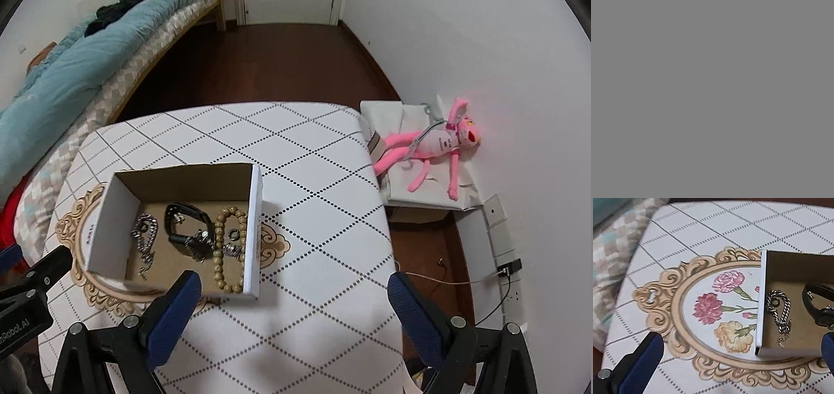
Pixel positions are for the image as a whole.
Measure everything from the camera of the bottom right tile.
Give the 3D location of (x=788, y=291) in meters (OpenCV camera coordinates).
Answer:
(0.108, -0.005, 0.261)

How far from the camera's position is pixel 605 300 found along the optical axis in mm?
331

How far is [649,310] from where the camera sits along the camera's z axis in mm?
289

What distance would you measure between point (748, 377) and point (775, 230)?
0.25 metres

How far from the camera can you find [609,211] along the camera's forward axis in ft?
1.16

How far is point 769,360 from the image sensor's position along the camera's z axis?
0.23 meters

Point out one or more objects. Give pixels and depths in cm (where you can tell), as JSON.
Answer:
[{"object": "black watch", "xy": [822, 306]}, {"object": "silver chain", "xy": [781, 312]}, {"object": "patterned table", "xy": [707, 392], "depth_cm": 22.6}]

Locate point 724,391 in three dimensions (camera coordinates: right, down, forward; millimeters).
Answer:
(10, 122, 223)

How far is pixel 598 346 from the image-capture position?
340 mm

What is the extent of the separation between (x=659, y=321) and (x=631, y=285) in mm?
92

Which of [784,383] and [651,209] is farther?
[651,209]

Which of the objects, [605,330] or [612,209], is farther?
[612,209]

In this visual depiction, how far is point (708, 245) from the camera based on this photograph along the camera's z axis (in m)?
0.32

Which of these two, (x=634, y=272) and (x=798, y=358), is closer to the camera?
(x=798, y=358)

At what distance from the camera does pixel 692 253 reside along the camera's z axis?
0.32m

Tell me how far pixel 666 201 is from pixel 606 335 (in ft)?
1.21

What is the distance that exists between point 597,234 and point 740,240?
0.30m

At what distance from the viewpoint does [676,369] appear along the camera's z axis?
24.5 cm
